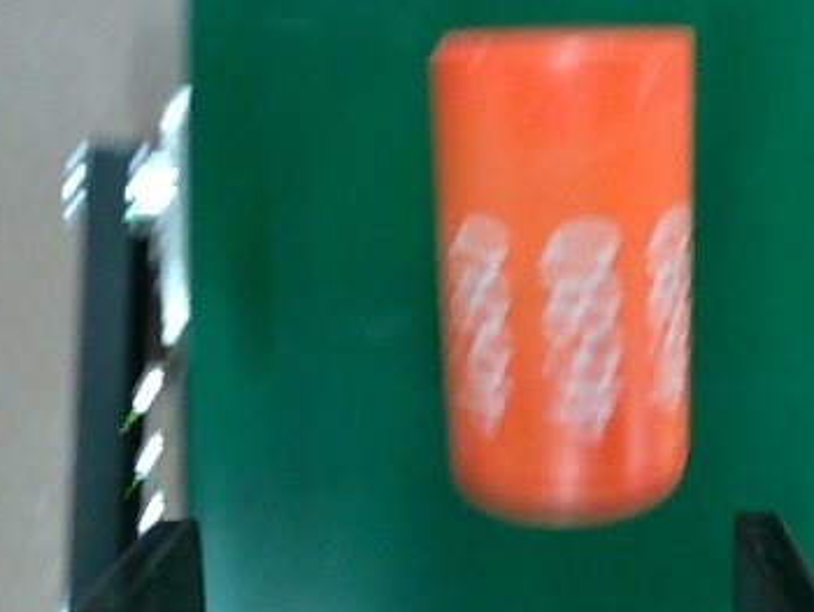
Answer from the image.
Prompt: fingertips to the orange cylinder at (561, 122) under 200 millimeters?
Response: Yes.

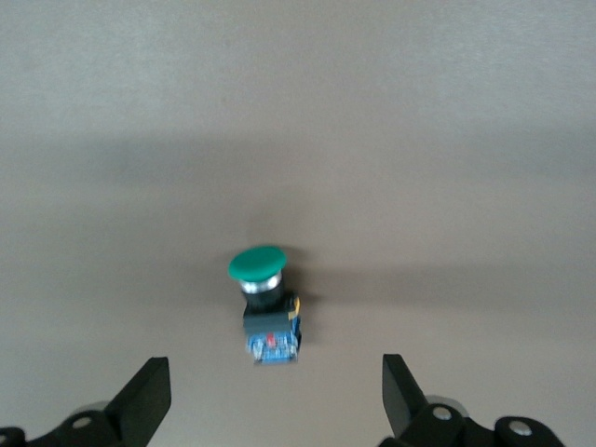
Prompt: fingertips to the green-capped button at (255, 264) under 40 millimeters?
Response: No.

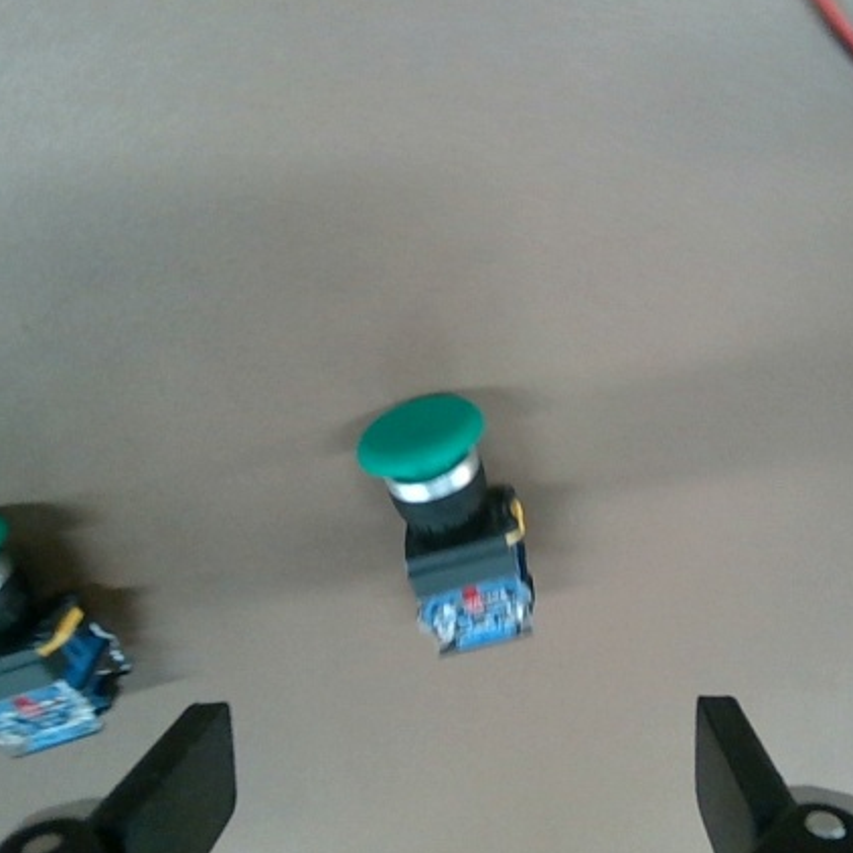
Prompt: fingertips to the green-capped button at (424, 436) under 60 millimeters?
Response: No.

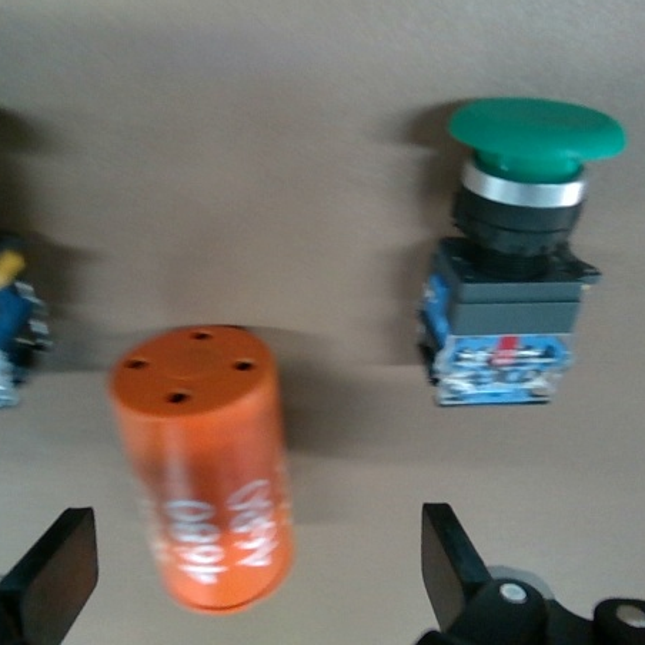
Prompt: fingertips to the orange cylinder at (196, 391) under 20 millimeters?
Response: No.

